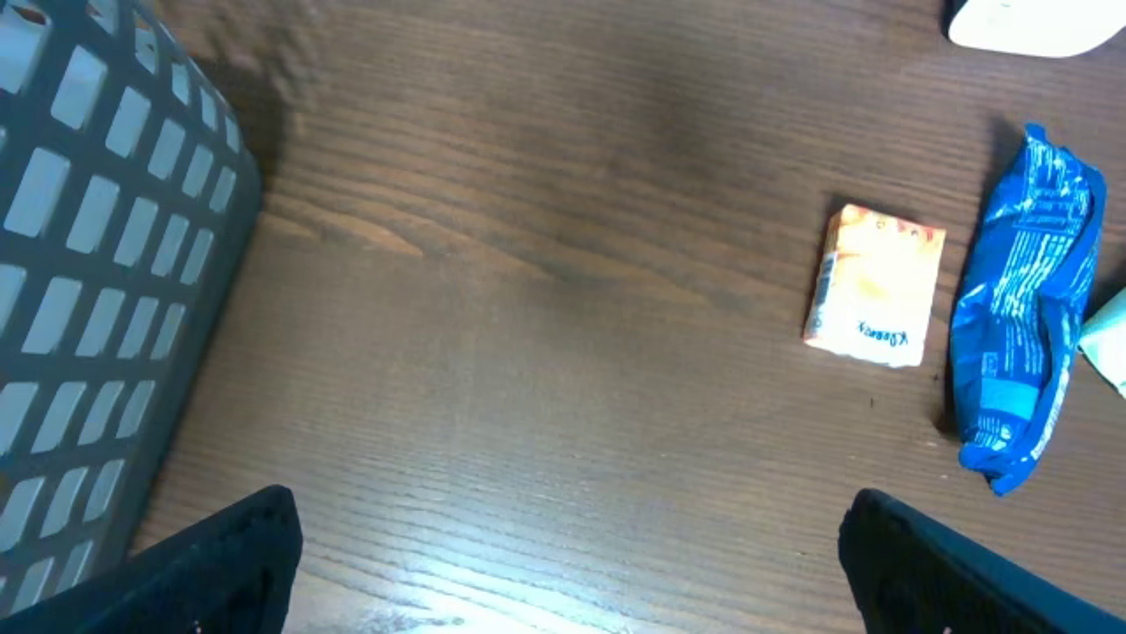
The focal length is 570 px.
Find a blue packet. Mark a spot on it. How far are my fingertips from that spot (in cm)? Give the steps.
Where the fingertips would meet: pixel (562, 521), depth ~ 9.5 cm
Blue packet: pixel (1030, 272), depth ~ 29.9 cm
Ahead = object depth - fingertip depth = 29.9 - 9.5 = 20.4 cm
Right of the fingertips ~ 24.6 cm
Down from the fingertips ~ -5.9 cm
Distance = sqrt(ahead**2 + right**2 + down**2) = sqrt(20.4**2 + 24.6**2 + (-5.9)**2) = 32.5 cm
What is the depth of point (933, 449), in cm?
30.7
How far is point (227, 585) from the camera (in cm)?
8.1
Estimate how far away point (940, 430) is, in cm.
30.9
